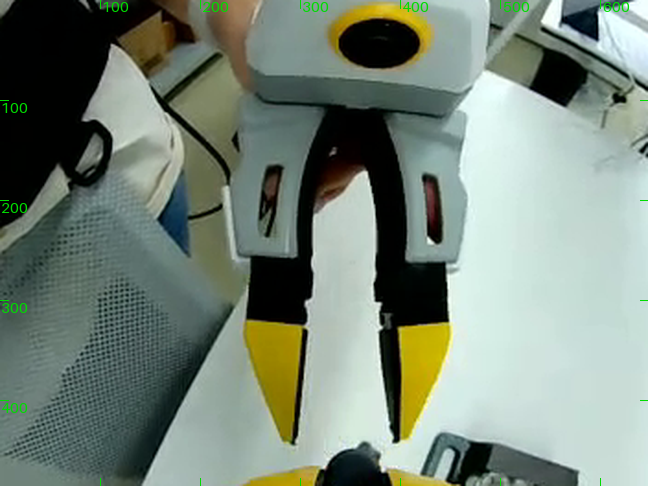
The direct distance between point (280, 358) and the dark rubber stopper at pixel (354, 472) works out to 0.05 meters.
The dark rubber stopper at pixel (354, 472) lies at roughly 0.11 meters from the camera.
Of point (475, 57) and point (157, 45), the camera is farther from point (157, 45).
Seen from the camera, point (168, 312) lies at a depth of 0.27 meters.
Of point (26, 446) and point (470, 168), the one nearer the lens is point (26, 446).
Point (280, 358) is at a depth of 0.13 meters.
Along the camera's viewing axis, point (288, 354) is 0.13 meters out.
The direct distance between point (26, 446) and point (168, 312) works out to 0.16 meters.
